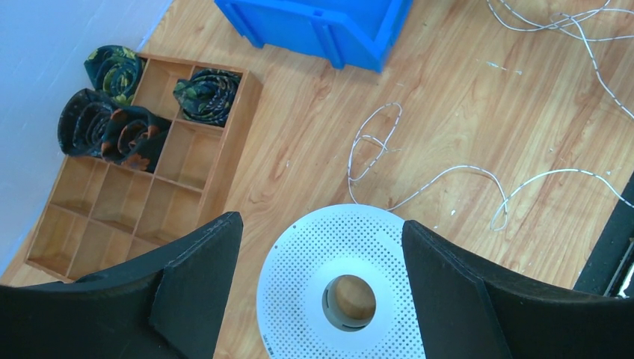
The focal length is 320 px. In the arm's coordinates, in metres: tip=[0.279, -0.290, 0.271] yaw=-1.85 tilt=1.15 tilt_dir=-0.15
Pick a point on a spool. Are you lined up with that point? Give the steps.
Spool: at (339, 243)
Going straight down, the gripper lands at: (375, 247)
Error right in the picture ≈ -0.037 m
Error up in the picture ≈ 0.004 m
Picture right, in the arm's axes = (cos(yaw), sin(yaw)) = (cos(-1.85), sin(-1.85)) = (-0.276, -0.961)
Picture up, in the arm's axes = (-sin(yaw), cos(yaw)) = (0.961, -0.276)
Move = error right · picture right + error up · picture up = -0.037 · (-0.276, -0.961) + 0.004 · (0.961, -0.276) = (0.014, 0.034) m
Target = tip + move = (0.279, -0.290) + (0.014, 0.034) = (0.293, -0.256) m
Length of the move = √(0.014² + 0.034²) = 0.037 m
Lined up (within 0.02 m)? 0.037 ≥ 0.02, so no
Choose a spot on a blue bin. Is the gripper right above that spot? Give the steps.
Blue bin: at (344, 31)
Going straight down, the gripper lands at: (375, 247)
Error right in the picture ≈ -0.023 m
Error up in the picture ≈ 0.230 m
Picture right, in the arm's axes = (cos(yaw), sin(yaw)) = (cos(-1.85), sin(-1.85)) = (-0.276, -0.961)
Picture up, in the arm's axes = (-sin(yaw), cos(yaw)) = (0.961, -0.276)
Move = error right · picture right + error up · picture up = -0.023 · (-0.276, -0.961) + 0.230 · (0.961, -0.276) = (0.227, -0.041) m
Target = tip + move = (0.279, -0.290) + (0.227, -0.041) = (0.506, -0.331) m
Length of the move = √(0.227² + (-0.041)²) = 0.231 m
Lined up (within 0.02 m)? 0.231 ≥ 0.02, so no
